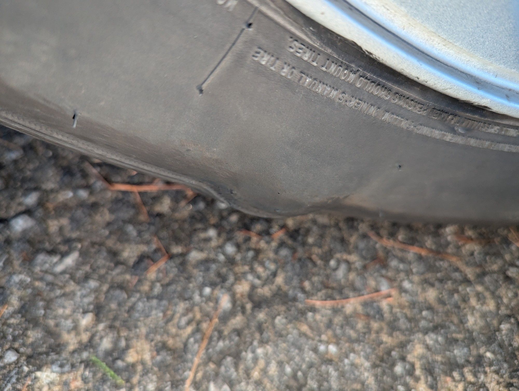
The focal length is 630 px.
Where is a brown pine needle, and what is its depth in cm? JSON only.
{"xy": [137, 186], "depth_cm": 28.9}
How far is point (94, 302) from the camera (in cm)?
25.9
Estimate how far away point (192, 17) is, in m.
0.194
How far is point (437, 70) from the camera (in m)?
0.211
